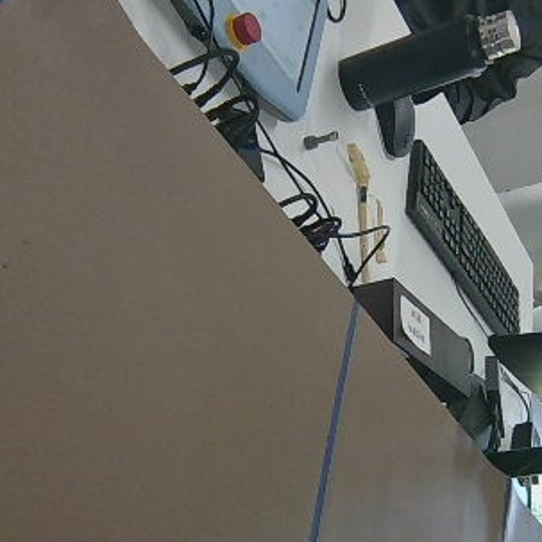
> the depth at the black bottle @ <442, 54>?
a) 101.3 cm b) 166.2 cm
a
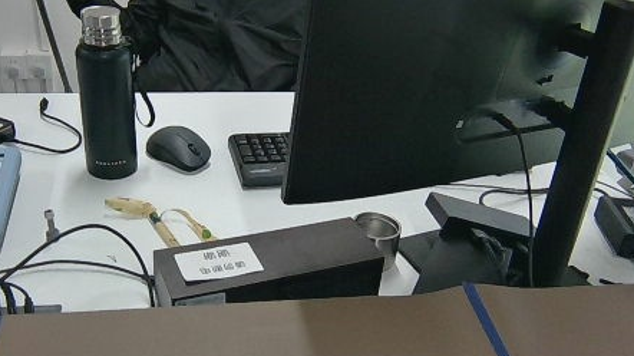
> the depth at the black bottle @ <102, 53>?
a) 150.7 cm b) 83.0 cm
b
